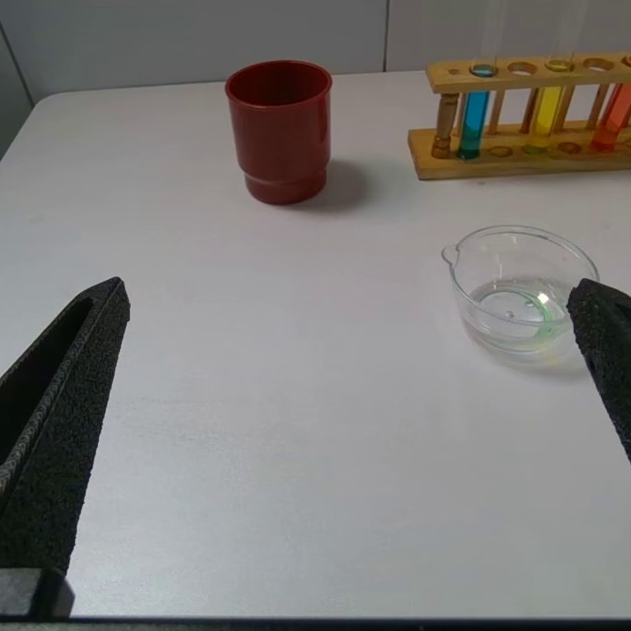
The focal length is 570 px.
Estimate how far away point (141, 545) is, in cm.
28.6
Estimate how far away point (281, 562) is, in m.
0.277
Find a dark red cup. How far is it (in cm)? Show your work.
Position in the image: (278, 89)
Edge pixels: (278, 60), (278, 204)
Size in pixels = 204 - 60 = 144 px
True size ~ 11.5 cm
Depth = focal length * true size / size in pixels = 570 * 11.5 / 144 = 45.5 cm
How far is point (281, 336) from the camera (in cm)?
37.5
